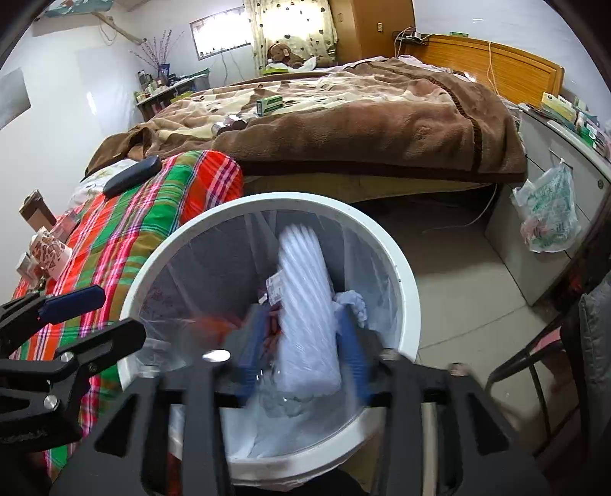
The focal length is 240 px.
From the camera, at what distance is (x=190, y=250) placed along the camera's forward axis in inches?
8.88

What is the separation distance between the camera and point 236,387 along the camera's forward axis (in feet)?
0.215

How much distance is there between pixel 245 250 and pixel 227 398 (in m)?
0.206

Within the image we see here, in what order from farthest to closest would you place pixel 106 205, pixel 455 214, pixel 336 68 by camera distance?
pixel 336 68
pixel 455 214
pixel 106 205

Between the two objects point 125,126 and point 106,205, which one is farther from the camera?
point 125,126

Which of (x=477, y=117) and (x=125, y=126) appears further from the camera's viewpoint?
(x=125, y=126)

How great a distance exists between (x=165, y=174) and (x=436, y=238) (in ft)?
2.877

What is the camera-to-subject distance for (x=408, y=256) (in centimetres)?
75.7

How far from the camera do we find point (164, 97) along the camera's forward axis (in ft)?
5.698

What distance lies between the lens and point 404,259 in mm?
152

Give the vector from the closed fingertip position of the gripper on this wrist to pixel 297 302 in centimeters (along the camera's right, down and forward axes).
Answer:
(-0.3, -0.6, 1.3)

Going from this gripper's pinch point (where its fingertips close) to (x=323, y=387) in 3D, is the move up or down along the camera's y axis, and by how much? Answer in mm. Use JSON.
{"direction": "down", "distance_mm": 35}

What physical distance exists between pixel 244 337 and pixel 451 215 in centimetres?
103.3

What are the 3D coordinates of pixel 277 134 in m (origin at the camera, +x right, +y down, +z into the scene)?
(-0.055, -0.284, 0.511)

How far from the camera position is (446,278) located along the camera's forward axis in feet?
2.209

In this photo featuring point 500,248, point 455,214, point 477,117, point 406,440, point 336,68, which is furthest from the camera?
point 336,68

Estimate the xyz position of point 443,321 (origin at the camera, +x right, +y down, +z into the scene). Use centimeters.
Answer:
(42.9, 20.3, 58.5)

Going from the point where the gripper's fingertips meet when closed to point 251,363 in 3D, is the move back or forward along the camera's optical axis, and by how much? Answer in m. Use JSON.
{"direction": "back", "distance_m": 0.055}

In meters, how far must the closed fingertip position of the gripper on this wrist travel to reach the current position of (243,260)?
0.152

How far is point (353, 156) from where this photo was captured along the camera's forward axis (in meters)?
0.525

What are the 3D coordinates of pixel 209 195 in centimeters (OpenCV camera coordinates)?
(-16.5, -10.5, 39.8)

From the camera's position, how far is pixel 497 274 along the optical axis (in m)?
0.632

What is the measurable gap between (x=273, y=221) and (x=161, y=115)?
145.9 centimetres

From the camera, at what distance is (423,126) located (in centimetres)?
49.5

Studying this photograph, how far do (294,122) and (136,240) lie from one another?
0.453 meters

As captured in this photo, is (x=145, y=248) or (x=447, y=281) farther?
(x=447, y=281)

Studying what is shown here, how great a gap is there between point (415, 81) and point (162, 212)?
99.3 cm
